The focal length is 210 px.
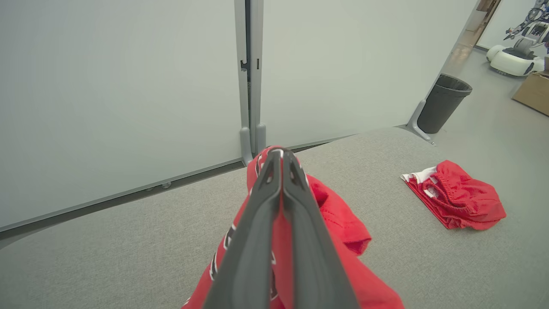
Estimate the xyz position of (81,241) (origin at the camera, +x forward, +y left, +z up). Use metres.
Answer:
(0.348, 0.337, -0.166)

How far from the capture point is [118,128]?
62.1cm

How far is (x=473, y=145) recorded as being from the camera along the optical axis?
4.412 feet

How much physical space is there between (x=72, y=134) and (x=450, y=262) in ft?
3.122

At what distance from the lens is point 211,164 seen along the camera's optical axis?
874 millimetres

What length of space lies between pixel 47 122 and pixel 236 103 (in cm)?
53.0

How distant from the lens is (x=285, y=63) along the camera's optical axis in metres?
0.735

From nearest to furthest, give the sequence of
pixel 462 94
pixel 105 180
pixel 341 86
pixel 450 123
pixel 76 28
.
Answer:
pixel 76 28
pixel 105 180
pixel 341 86
pixel 462 94
pixel 450 123

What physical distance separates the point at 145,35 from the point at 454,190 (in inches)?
32.47

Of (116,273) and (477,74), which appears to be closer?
(116,273)

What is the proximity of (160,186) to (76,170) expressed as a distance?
0.884 ft

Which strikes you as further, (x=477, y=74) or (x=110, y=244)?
(x=477, y=74)

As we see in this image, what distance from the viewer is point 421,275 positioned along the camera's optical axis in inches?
13.41

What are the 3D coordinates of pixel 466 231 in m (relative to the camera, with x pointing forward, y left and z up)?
(0.409, -0.395, -0.175)

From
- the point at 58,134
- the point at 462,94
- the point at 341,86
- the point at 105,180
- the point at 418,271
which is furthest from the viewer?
the point at 462,94

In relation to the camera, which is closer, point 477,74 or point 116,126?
point 116,126

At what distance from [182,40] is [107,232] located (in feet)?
1.592

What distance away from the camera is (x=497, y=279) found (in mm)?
348

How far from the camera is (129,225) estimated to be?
0.376m

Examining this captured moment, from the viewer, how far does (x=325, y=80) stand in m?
0.843

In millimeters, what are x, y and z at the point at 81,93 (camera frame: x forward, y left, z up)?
(522, 500, 138)

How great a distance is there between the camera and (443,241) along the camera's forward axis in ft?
1.278

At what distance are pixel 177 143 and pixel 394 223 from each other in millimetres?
694
